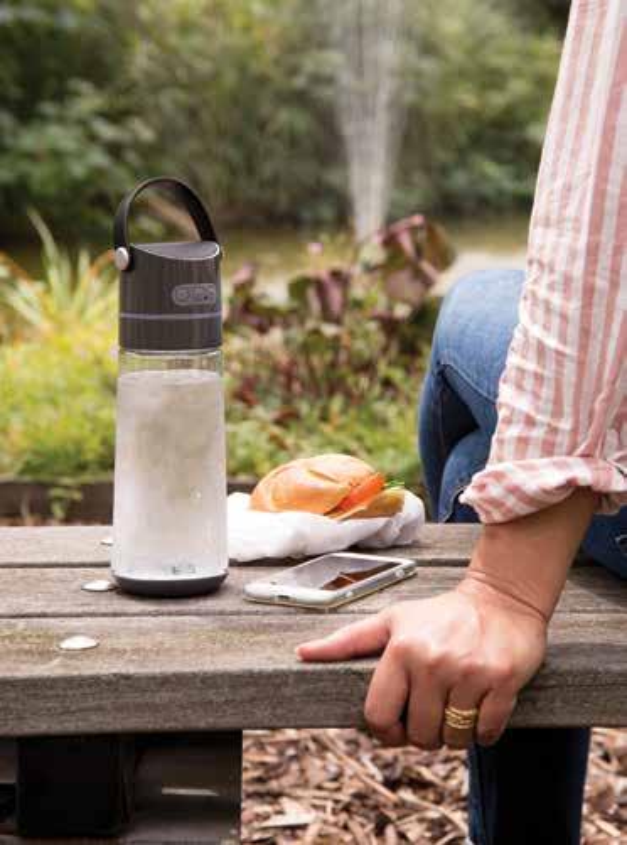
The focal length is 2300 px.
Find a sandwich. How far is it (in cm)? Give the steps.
Location: (327, 489)
Edges: (257, 486), (403, 493)
Size in pixels = √((403 - 257)² + (493 - 486)²) = 146 px
Physical size ≈ 10.2 cm
Depth = focal length · physical size / size in pixels = 2300 · 10.2 / 146 = 160.7 cm
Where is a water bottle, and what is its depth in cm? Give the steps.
Location: (169, 409)
Edges: (169, 179), (169, 594)
Size in pixels = 594 - 179 = 415 px
Physical size ≈ 25.9 cm
Depth = focal length · physical size / size in pixels = 2300 · 25.9 / 415 = 143.5 cm
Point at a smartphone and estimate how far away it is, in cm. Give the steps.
Location: (331, 581)
Edges: (245, 594), (417, 565)
Size in pixels = √((417 - 245)² + (594 - 565)²) = 174 px
Physical size ≈ 11.2 cm
Depth = focal length · physical size / size in pixels = 2300 · 11.2 / 174 = 148.0 cm
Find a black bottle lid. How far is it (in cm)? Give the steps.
Location: (169, 282)
Edges: (162, 177), (172, 351)
Size in pixels = √((172 - 162)² + (351 - 177)²) = 174 px
Physical size ≈ 10.6 cm
Depth = focal length · physical size / size in pixels = 2300 · 10.6 / 174 = 140.1 cm
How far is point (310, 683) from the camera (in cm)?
133.3
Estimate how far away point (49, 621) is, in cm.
140.9
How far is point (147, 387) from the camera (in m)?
1.432
